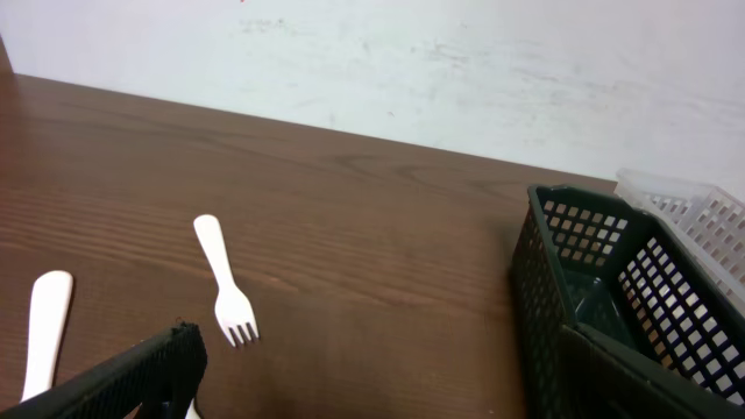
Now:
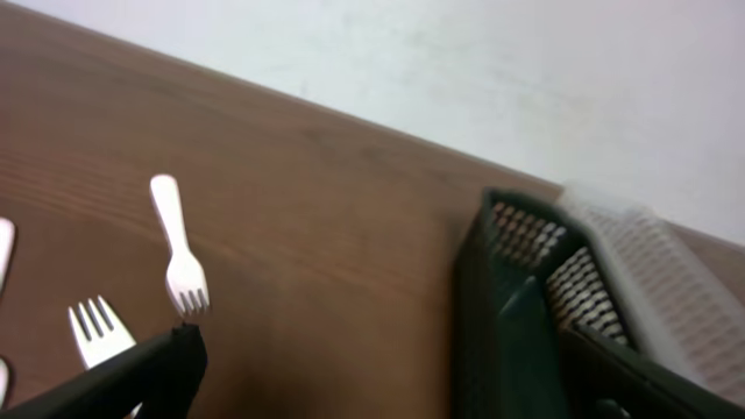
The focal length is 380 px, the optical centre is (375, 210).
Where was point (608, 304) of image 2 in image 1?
[694, 297]
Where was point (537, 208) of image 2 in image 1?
[592, 202]
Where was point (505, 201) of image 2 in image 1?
[555, 199]
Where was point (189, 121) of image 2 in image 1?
[225, 163]
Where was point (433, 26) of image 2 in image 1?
[451, 37]
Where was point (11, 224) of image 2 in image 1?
[69, 275]
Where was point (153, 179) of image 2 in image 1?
[195, 220]
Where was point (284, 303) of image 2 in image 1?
[335, 329]
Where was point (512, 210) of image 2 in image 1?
[564, 207]
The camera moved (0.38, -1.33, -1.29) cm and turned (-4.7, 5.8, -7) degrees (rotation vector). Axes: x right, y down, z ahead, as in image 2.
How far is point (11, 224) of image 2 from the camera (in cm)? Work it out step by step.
In image 1: (69, 275)
Lens distortion: small
Without the rotation = (69, 275) rotated by (4.7, -5.8, 7) degrees = (-2, 205)
Disparity in y = 205 - 224 = -19 px
Pixels from centre = 205 - 210 = -5 px
Depth = (focal length · move down - pixels from centre · move ahead) / disparity = (380 · (-1.33) - (-5) · (-1.29)) / (-19) = (-505.4 - 6.45) / (-19) = -511.85 / (-19) = 26.9 cm
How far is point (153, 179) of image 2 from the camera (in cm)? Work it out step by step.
In image 1: (195, 220)
Lens distortion: small
Without the rotation = (195, 220) rotated by (4.7, -5.8, 7) degrees = (147, 163)
Disparity in y = 163 - 179 = -16 px
Pixels from centre = 163 - 210 = -47 px
Depth = (focal length · move down - pixels from centre · move ahead) / disparity = (380 · (-1.33) - (-47) · (-1.29)) / (-16) = (-505.4 - 60.63) / (-16) = -566.03 / (-16) = 35.4 cm
